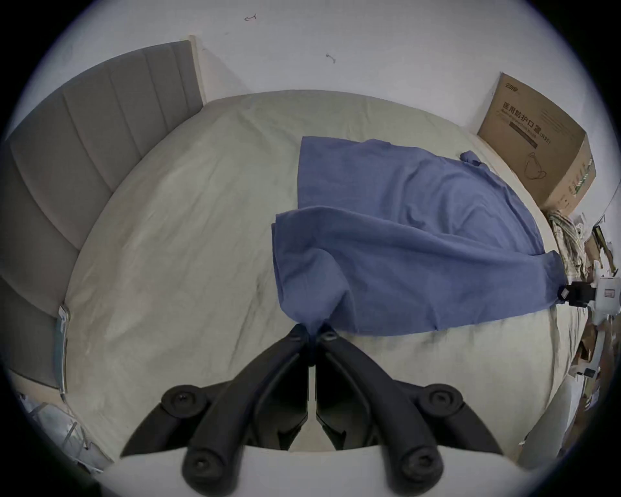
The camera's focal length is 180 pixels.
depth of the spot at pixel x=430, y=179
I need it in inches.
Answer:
10.8 inches.
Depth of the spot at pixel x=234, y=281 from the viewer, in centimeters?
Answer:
16.9 centimeters.
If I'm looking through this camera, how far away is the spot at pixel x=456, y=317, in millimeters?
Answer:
152 millimeters.
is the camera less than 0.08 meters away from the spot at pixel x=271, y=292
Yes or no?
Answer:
No.
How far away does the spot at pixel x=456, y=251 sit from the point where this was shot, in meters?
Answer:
0.171 meters.
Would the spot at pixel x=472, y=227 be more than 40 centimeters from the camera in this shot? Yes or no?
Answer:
No.
